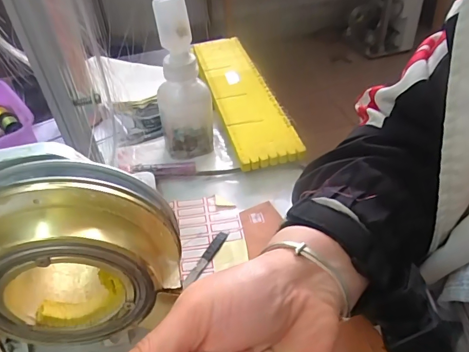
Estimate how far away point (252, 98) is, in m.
0.588
